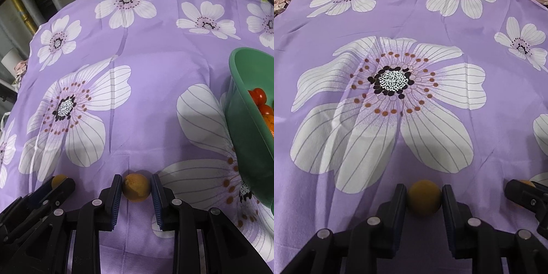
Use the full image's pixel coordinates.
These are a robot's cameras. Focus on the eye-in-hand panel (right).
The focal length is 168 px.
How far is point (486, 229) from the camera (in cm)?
7.1
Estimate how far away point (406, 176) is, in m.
0.13
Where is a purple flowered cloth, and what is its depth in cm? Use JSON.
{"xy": [452, 59], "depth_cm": 20.3}
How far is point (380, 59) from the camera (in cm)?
17.9
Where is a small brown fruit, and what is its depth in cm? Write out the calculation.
Pixel: (424, 198)
Edges: (423, 216), (424, 179)
Apparent size = √((424 - 423)² + (216 - 179)²) = 37 px
Actual size ≈ 2.5 cm
Distance from the camera = focal length × actual size / apparent size = 168 × 2.5 / 37 = 11.4 cm
